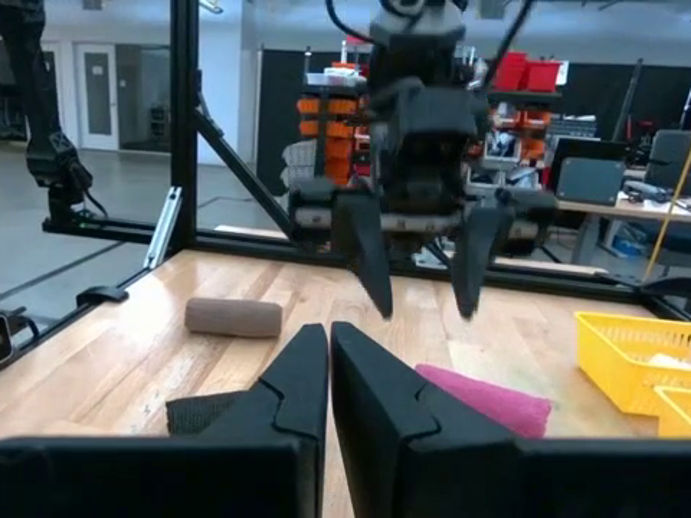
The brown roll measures 4.0 cm across.
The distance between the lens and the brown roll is 51.3 cm.
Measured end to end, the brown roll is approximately 10.6 cm.
